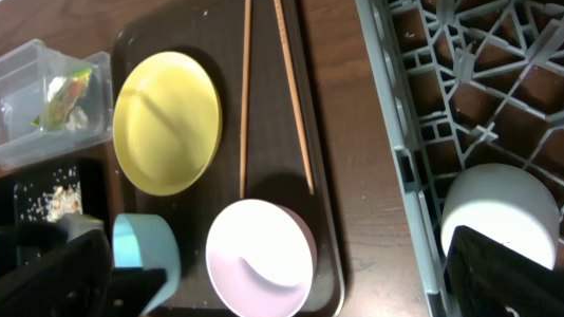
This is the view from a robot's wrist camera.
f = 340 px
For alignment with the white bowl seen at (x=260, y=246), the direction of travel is left.
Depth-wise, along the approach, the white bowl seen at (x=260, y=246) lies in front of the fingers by 22.4 cm.
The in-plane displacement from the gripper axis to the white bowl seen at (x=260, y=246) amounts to 1.5 cm left and 20.4 cm down.
